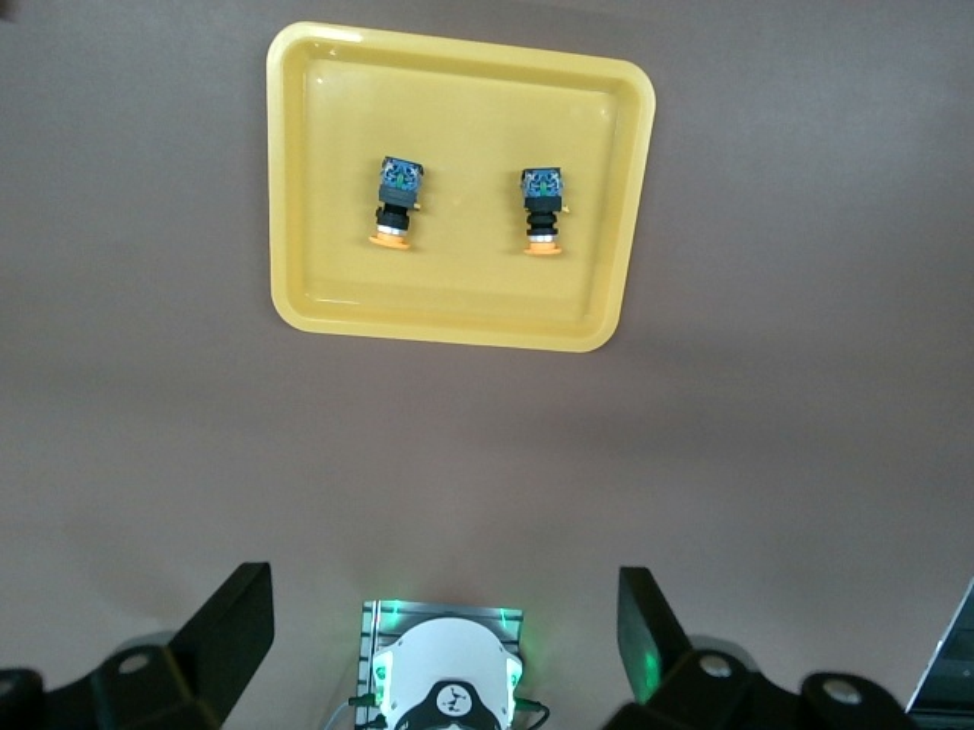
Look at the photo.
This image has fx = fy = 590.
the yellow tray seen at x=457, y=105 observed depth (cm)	52.8
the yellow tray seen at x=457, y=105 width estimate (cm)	33.2
